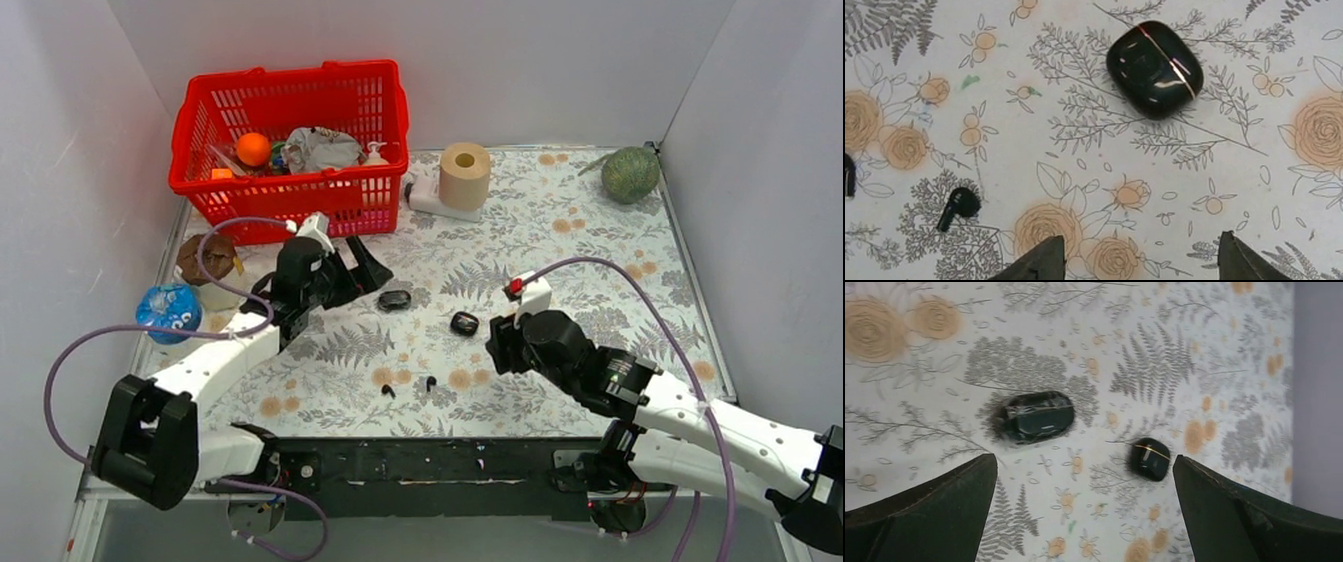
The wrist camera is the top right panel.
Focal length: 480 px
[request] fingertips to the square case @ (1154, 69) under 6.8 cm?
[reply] Nope
